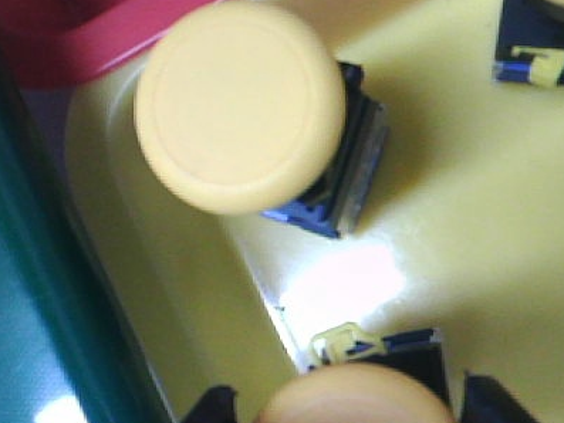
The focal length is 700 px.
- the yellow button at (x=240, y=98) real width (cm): 3.8
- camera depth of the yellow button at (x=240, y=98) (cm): 12.2
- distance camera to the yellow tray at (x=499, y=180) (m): 0.190
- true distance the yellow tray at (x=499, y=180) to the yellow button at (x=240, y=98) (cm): 9.1
